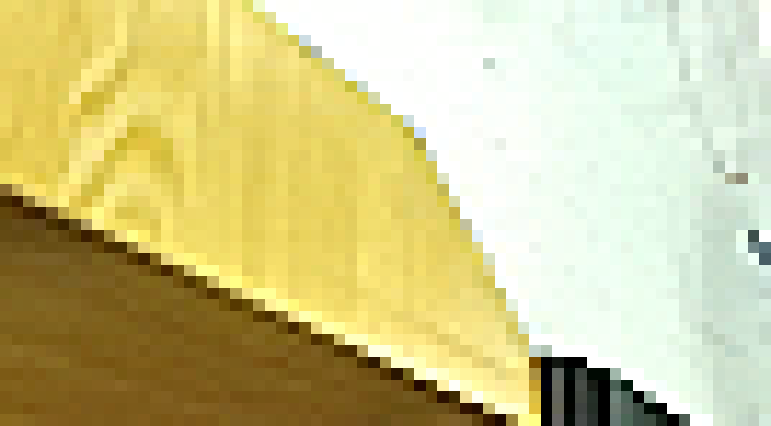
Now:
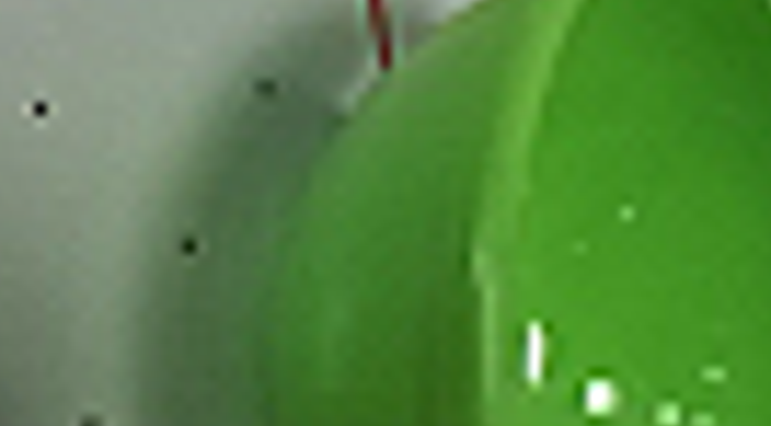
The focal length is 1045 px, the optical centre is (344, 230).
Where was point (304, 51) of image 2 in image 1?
out of view
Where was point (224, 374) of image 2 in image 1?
out of view
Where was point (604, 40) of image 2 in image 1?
out of view
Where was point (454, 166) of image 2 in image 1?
out of view
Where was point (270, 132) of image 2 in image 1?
out of view
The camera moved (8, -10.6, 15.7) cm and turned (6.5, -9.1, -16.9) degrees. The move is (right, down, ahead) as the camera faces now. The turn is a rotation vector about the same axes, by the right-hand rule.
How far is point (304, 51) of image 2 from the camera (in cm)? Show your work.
Match in image 1: out of view, so can't triangulate
Depth: about 15.1 cm
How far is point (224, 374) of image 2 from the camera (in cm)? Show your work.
Match in image 1: out of view, so can't triangulate
Depth: about 13.6 cm
